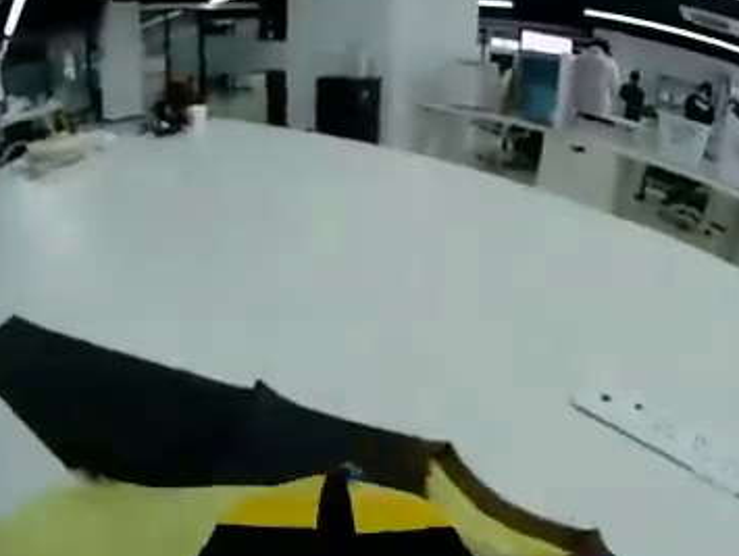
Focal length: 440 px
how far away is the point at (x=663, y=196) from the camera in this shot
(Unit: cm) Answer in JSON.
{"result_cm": 381.8}

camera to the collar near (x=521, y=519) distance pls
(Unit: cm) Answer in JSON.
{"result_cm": 23.0}

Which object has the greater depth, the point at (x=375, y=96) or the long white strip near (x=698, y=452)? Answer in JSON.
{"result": "point at (x=375, y=96)"}

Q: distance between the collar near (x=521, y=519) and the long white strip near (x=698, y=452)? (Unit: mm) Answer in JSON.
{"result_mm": 185}

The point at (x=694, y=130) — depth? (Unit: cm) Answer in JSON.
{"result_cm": 156.1}

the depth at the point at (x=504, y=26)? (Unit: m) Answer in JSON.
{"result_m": 6.022}

